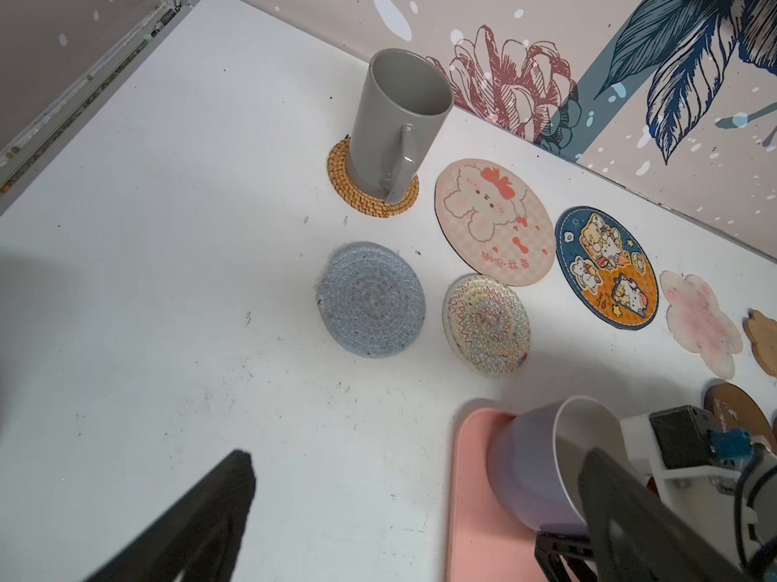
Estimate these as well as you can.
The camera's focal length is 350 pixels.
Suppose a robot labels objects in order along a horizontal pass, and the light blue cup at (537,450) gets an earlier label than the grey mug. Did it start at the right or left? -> right
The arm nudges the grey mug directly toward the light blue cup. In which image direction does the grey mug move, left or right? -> right
